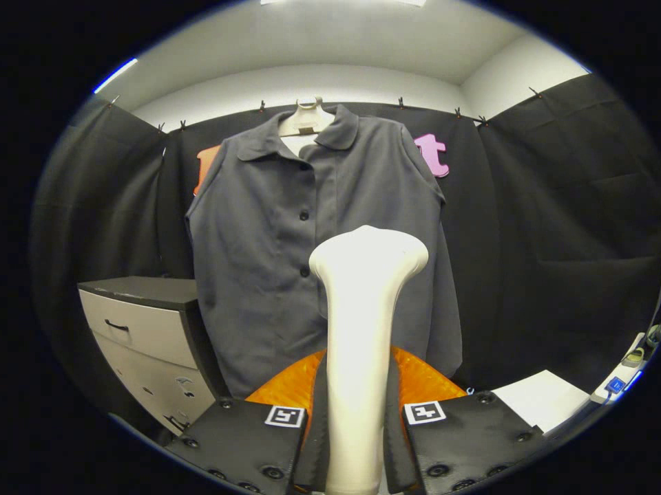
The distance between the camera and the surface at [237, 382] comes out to 30 centimeters.
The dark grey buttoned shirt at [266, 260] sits 35 centimeters from the camera.
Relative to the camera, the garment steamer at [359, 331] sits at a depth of 11 centimeters.
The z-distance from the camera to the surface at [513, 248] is 85 centimeters.
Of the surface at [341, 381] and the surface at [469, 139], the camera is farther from the surface at [469, 139].
